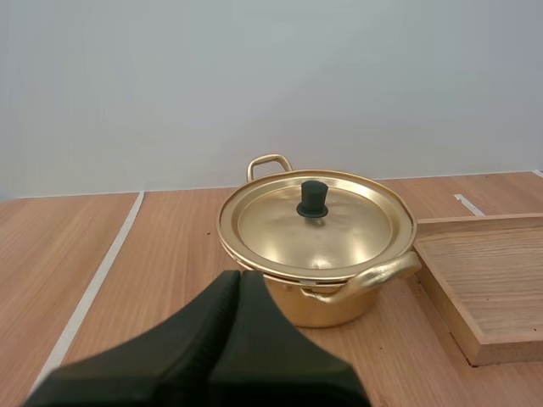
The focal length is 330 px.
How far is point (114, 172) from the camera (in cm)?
46.6
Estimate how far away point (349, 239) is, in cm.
25.8
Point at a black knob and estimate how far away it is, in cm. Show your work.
Location: (313, 198)
Edges: (311, 218), (313, 180)
Apparent size = √((313 − 311)² + (218 − 180)²) = 38 px
True size ≈ 3.2 cm
Depth = focal length × true size / apparent size = 330 × 3.2 / 38 = 27.8 cm
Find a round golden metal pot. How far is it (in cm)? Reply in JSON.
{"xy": [327, 310], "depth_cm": 25.1}
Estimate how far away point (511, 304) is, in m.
0.280
